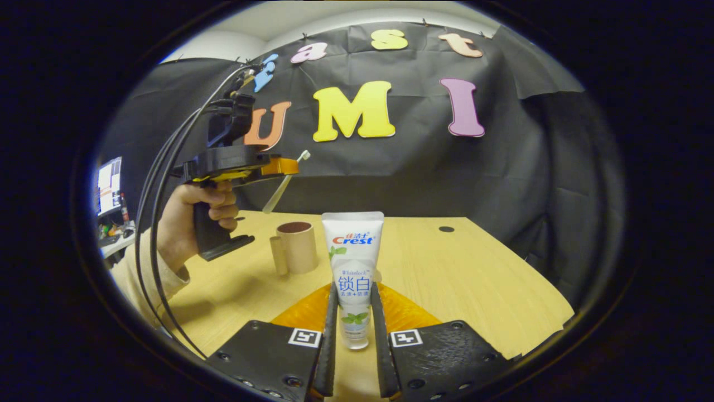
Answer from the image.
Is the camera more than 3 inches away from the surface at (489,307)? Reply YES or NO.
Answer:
YES.
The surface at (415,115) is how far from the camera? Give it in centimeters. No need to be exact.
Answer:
60
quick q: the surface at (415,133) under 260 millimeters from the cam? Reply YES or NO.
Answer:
NO.
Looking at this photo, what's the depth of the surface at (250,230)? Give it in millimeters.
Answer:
544
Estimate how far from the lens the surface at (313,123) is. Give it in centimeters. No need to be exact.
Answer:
72
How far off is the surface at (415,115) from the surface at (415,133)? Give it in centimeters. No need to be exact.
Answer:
9
